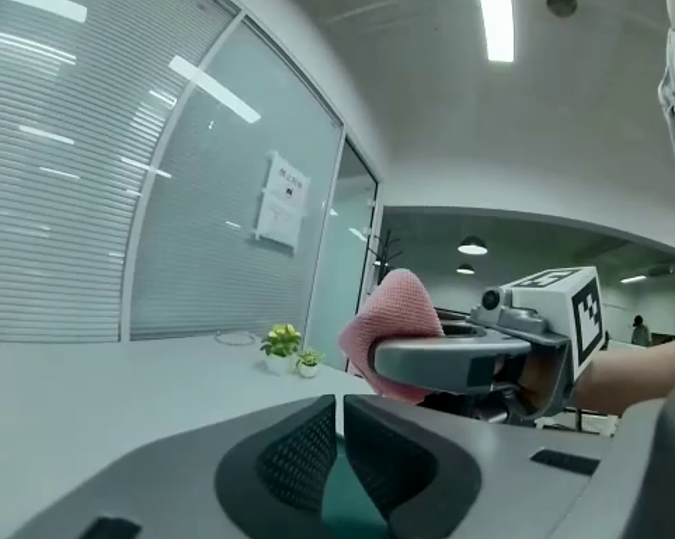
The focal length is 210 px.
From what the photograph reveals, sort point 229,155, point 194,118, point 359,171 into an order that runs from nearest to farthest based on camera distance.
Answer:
point 194,118, point 229,155, point 359,171

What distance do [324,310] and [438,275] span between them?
265.9 centimetres

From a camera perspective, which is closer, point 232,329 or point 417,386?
point 417,386

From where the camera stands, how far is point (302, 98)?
1.149 metres

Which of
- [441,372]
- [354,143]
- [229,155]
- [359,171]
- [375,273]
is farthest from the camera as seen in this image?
[375,273]

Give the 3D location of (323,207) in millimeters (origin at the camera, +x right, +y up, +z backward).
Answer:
(-96, 436, -1460)

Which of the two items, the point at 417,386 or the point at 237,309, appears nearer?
the point at 417,386

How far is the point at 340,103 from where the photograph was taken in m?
1.485

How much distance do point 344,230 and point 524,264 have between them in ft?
10.596

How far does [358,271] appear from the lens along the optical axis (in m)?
2.214

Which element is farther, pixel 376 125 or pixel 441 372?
pixel 376 125

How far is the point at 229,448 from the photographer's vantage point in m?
0.049

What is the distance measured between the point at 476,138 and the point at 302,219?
7.439 feet

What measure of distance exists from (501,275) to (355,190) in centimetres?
295.8

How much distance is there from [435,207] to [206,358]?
2.379m

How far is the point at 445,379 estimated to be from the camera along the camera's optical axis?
0.109 m

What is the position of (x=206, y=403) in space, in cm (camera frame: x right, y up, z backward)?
(-28.6, -28.7, -36.1)

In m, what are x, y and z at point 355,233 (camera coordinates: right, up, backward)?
(0.178, 0.352, -2.073)

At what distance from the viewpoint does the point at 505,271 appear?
3077 millimetres

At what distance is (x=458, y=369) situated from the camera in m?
0.108

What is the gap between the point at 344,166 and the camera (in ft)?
5.755

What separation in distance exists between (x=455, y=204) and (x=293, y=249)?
70.55 inches

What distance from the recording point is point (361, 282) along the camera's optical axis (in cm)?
229.1
